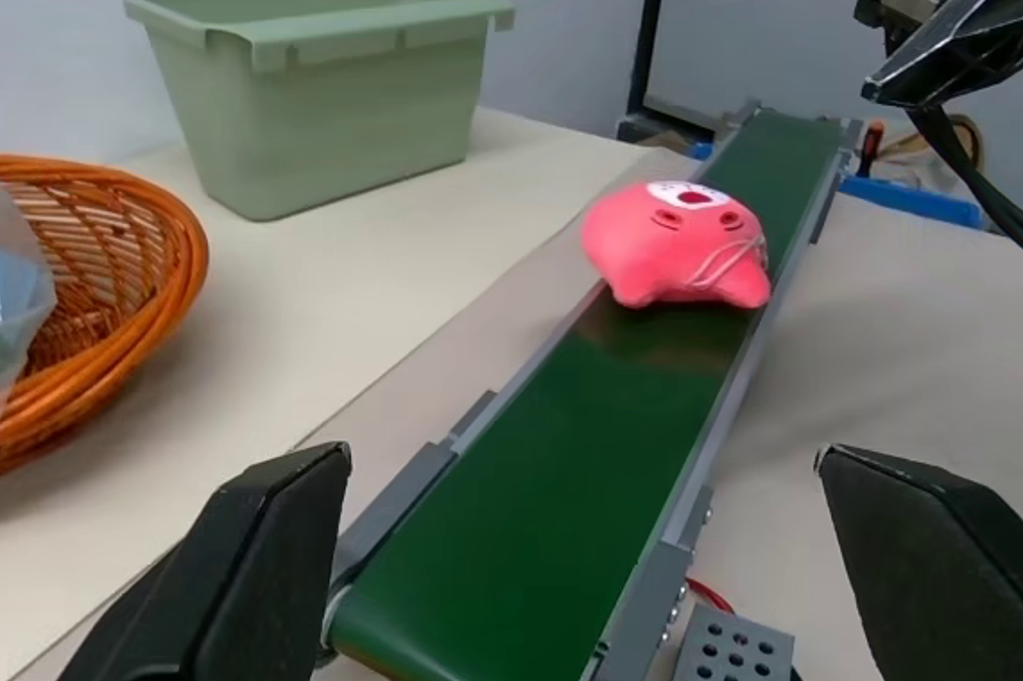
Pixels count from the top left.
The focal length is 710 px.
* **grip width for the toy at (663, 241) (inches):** 3.3
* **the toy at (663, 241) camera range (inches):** 12.8
